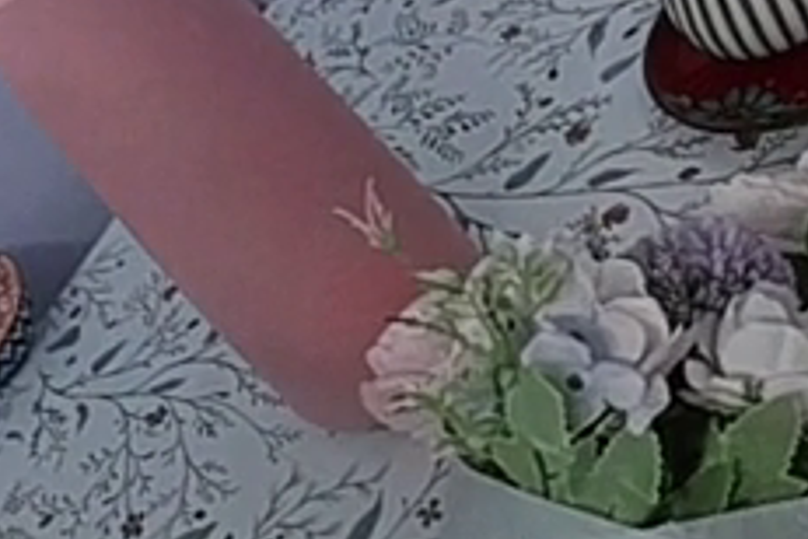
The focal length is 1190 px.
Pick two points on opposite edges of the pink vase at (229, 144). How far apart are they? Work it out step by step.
Actual size ≈ 10.0 cm
Endpoints: (136, 232), (309, 70)
Size in the image = √((309 - 136)² + (232 - 70)²) = 237 px
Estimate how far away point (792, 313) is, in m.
0.326
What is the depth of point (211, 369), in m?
0.673
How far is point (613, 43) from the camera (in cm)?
68.1
